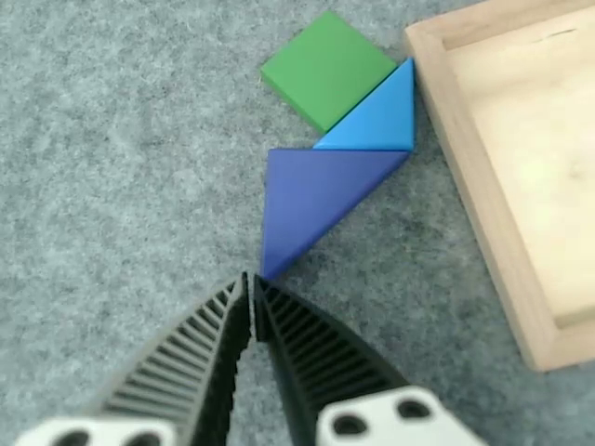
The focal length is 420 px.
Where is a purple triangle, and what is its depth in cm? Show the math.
Position in the image: (314, 186)
Edges: (276, 150), (339, 219)
Span in the image = √((339 - 276)² + (219 - 150)²) = 93 px
Actual span ≈ 3.2 cm
Distance from the camera = focal length · actual span / span in the image = 420 · 3.2 / 93 = 14.5 cm
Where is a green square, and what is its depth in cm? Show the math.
Position in the image: (329, 67)
Edges: (291, 104), (361, 34)
Span in the image = √((361 - 291)² + (104 - 34)²) = 99 px
Actual span ≈ 3.6 cm
Distance from the camera = focal length · actual span / span in the image = 420 · 3.6 / 99 = 15.3 cm
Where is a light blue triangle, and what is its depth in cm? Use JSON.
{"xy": [381, 123], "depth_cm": 14.2}
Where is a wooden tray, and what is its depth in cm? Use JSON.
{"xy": [505, 65], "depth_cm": 14.8}
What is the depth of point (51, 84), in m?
0.173
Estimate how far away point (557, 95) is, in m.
0.143
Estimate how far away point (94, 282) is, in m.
0.151
